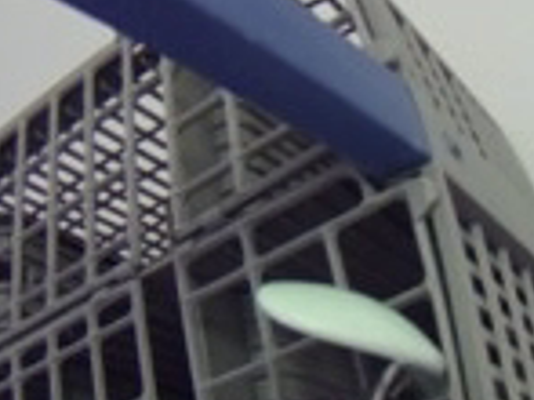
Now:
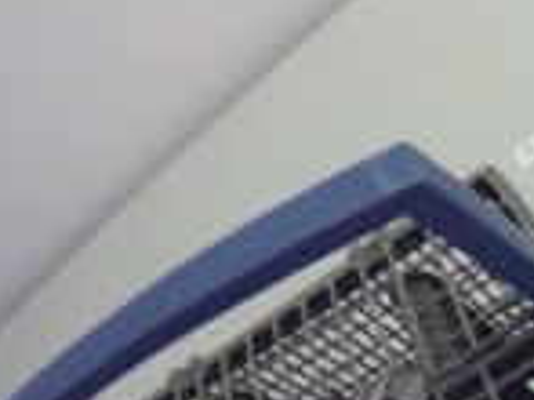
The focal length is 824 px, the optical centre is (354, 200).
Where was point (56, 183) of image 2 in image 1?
out of view
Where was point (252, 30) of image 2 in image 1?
out of view
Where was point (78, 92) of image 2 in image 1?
out of view
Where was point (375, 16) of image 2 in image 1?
out of view
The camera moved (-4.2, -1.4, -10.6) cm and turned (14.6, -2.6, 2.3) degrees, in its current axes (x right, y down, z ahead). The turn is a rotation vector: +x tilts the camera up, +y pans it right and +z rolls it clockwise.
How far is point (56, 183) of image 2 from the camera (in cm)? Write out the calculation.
In image 1: out of view, so can't triangulate
Estimated depth ~ 68.6 cm
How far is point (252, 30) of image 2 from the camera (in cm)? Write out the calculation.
In image 1: out of view, so can't triangulate
Estimated depth ~ 66.9 cm
